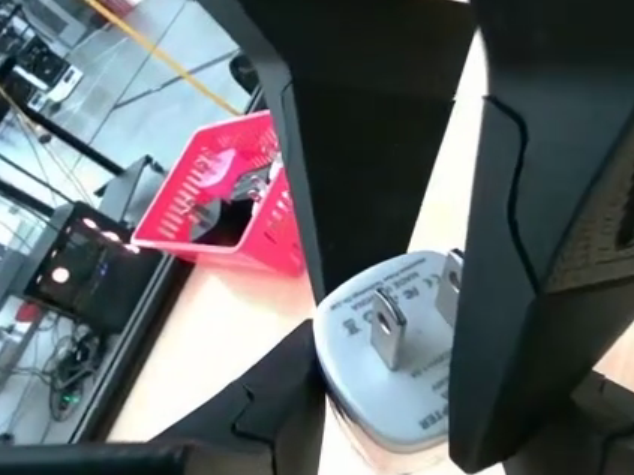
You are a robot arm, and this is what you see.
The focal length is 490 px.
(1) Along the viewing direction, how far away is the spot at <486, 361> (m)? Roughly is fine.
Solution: 0.06 m
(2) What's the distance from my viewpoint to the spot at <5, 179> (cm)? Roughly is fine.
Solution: 238 cm
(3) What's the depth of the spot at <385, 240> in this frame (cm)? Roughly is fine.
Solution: 11 cm
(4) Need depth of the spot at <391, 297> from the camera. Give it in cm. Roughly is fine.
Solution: 9 cm
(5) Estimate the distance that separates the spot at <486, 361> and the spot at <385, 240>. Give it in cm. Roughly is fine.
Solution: 5 cm
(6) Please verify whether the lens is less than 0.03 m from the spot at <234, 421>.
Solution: no
